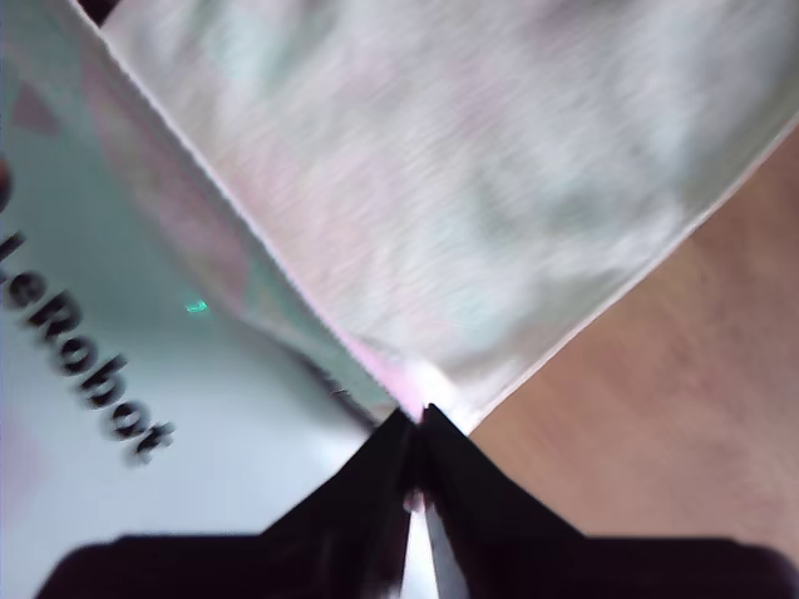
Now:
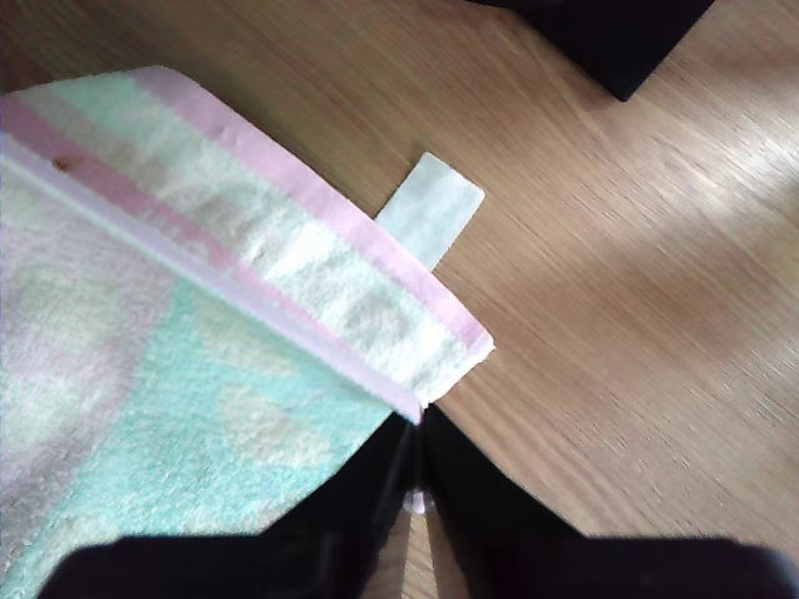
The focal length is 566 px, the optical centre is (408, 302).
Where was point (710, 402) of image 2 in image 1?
out of view
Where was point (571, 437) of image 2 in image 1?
out of view
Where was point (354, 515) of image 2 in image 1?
on the gripper
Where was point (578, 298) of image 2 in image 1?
out of view
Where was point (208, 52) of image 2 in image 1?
out of view
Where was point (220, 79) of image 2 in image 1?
out of view
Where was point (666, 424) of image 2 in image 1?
out of view
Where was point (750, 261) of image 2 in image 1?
out of view
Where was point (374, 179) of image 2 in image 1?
out of view
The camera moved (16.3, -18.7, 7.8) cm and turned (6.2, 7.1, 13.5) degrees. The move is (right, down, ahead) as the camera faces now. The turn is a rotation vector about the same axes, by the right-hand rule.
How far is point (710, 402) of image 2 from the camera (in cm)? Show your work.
Match in image 1: out of view, so can't triangulate
Depth ≈ 22.2 cm
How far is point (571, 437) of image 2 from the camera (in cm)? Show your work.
Match in image 1: out of view, so can't triangulate
Depth ≈ 21.4 cm
